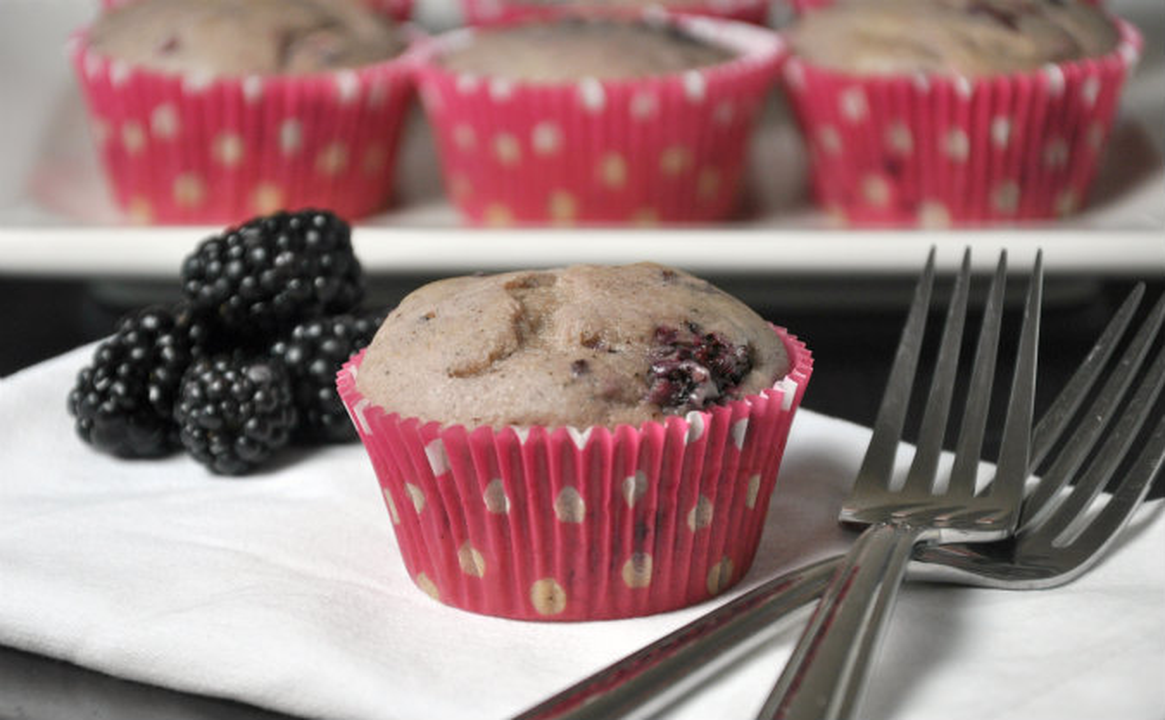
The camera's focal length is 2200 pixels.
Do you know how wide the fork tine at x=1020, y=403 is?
0.4 centimetres, roughly.

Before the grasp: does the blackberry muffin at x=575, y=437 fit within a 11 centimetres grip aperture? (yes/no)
yes

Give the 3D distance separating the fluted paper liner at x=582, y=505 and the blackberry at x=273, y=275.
Best guess: 8.5 centimetres.

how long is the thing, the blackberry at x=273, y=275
Looks like 2.9 centimetres.

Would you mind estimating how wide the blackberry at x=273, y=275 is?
Maybe 1.9 centimetres.

